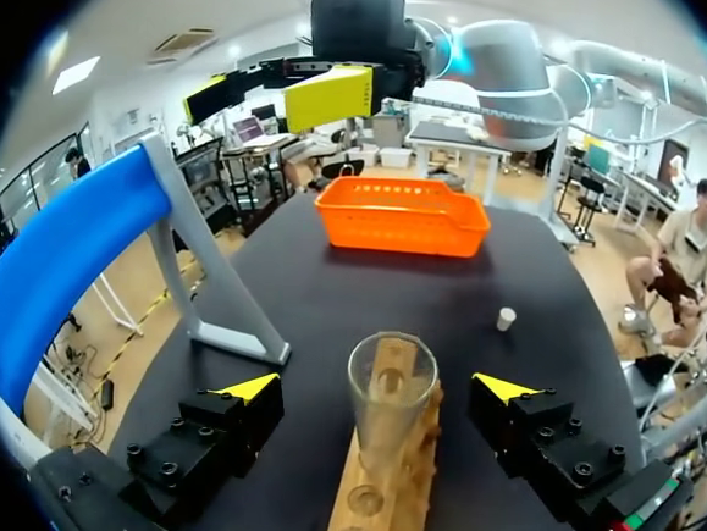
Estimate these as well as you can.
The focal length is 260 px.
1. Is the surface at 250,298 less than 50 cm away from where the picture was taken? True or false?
true
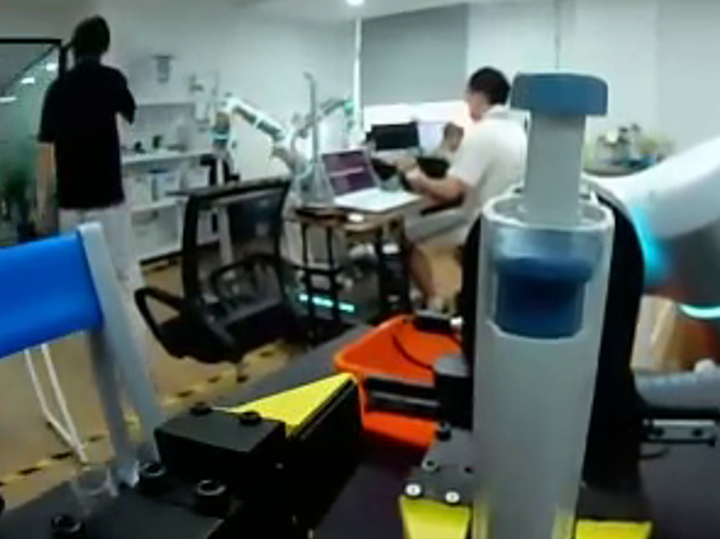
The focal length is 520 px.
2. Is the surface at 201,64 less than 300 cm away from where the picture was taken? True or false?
false
